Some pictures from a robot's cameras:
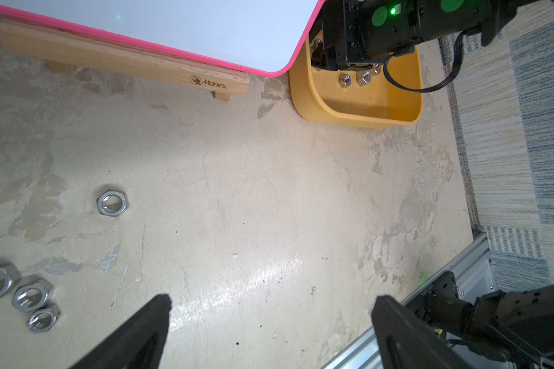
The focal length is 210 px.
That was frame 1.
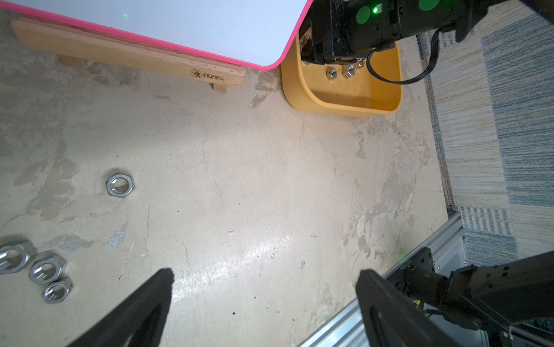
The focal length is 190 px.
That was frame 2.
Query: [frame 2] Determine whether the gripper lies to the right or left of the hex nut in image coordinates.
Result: Right
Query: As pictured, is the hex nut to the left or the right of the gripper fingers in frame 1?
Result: Left
